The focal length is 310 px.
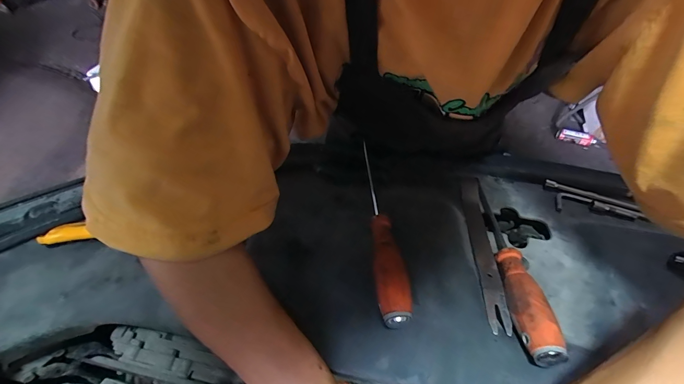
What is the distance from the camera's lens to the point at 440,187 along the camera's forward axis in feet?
1.458

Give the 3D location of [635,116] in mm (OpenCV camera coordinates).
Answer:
(199, -52, 207)

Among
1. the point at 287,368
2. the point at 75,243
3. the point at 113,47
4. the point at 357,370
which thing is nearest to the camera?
the point at 113,47

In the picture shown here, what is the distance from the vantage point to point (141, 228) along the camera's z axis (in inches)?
8.52

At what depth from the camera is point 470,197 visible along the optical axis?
412mm

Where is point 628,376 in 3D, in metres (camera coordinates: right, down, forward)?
(0.171, 0.110, 0.182)

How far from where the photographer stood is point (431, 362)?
0.270m

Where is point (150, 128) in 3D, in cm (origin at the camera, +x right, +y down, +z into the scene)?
(-12.7, -4.2, 20.2)

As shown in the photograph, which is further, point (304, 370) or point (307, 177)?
point (307, 177)

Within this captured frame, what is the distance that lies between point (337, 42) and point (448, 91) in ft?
0.296

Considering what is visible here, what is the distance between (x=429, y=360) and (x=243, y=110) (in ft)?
0.854

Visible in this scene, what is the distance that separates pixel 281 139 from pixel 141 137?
0.344ft

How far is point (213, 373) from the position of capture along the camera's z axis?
1.004 feet

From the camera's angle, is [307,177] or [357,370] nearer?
[357,370]

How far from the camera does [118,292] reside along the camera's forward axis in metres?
0.315

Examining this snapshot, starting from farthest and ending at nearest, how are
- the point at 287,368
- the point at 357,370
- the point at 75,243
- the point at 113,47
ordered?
the point at 75,243, the point at 357,370, the point at 287,368, the point at 113,47

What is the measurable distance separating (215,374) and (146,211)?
0.194 metres

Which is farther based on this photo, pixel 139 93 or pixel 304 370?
pixel 304 370

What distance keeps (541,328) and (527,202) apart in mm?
204

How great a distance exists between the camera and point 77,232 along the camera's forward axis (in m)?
0.360

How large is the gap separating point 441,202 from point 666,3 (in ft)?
0.864

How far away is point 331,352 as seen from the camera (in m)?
0.283

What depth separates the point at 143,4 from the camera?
6.79 inches
